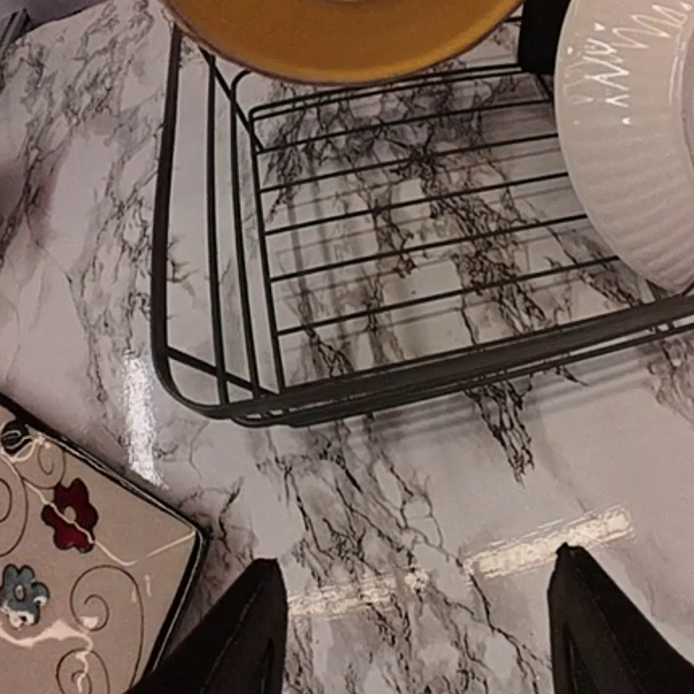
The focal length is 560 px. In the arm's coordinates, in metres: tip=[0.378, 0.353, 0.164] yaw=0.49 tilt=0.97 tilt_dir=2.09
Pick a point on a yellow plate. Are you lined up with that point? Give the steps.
Yellow plate: pixel (315, 0)
Going straight down, the gripper lands at: (425, 582)
Error right in the image ~ -0.040 m
Error up in the image ~ 0.212 m
Image right, in the arm's axes = (cos(yaw), sin(yaw)) = (cos(0.49), sin(0.49)) = (0.882, 0.471)
Image up, in the arm's axes = (-sin(yaw), cos(yaw)) = (-0.471, 0.882)
Move = error right * image right + error up * image up = -0.040 * (0.882, 0.471) + 0.212 * (-0.471, 0.882) = (-0.135, 0.168) m
Goal = tip + move = (0.378, 0.353) + (-0.135, 0.168) = (0.243, 0.521) m
Distance to move = sqrt((-0.135)**2 + 0.168**2) = 0.216 m
Lined up (within 0.02 m)? 0.216 >= 0.02, so no
